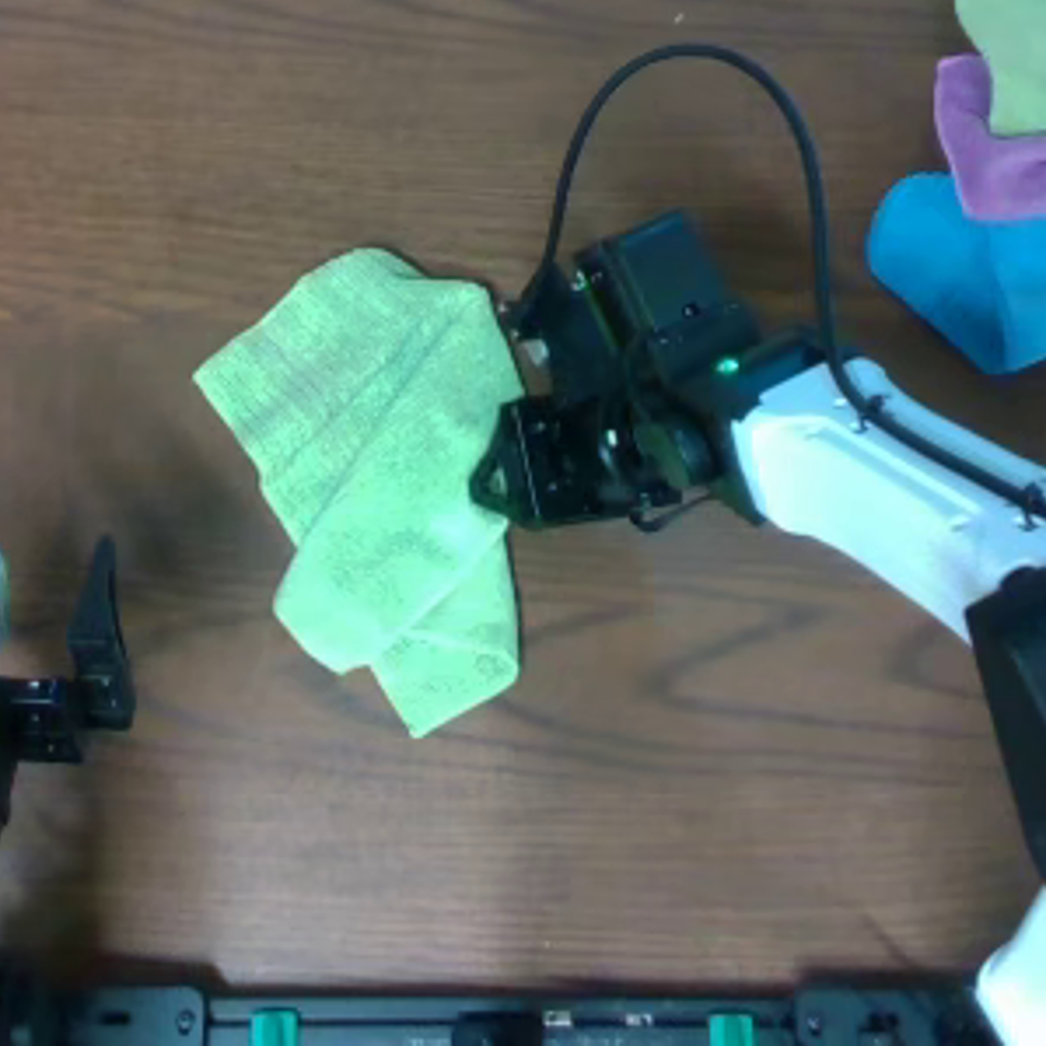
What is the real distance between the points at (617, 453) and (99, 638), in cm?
25.9
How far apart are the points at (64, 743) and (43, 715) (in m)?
0.028
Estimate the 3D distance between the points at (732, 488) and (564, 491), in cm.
14.8
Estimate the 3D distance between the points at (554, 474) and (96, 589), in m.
0.232
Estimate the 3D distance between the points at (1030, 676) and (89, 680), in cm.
41.7
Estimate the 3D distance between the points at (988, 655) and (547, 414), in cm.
35.9
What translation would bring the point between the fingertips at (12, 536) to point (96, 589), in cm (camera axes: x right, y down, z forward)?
4.9, 2.1, -3.9
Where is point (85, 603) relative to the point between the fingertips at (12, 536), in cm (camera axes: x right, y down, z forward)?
4.6, 2.6, -4.8
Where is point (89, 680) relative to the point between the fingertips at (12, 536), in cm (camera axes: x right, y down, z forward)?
5.0, 6.0, -5.6
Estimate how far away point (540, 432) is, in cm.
80.4
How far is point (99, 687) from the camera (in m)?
0.715
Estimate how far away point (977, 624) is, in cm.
47.4
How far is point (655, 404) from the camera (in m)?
0.755
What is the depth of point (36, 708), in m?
0.689
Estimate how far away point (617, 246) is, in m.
0.721
